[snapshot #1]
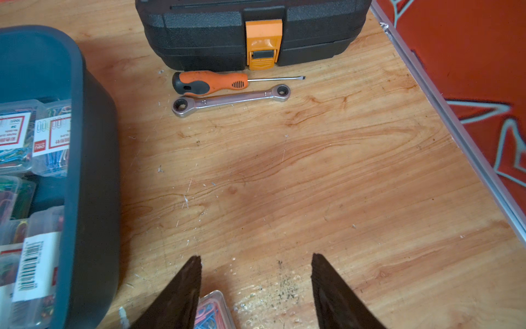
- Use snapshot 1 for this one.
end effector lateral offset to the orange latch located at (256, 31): 0.3cm to the left
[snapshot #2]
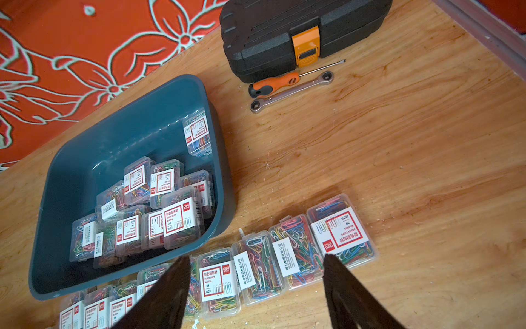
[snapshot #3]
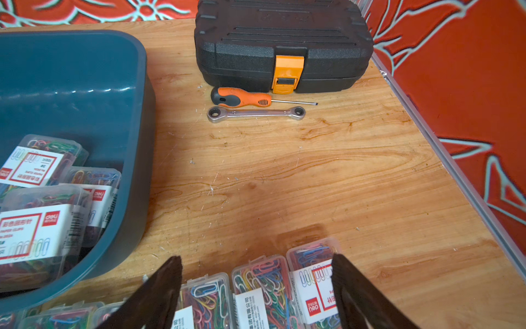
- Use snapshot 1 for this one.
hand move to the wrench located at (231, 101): 3.3cm to the left, then 4.9cm up, then 16.2cm forward
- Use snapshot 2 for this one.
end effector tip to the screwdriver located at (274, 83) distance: 26.4cm
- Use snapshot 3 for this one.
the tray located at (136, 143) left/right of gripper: left
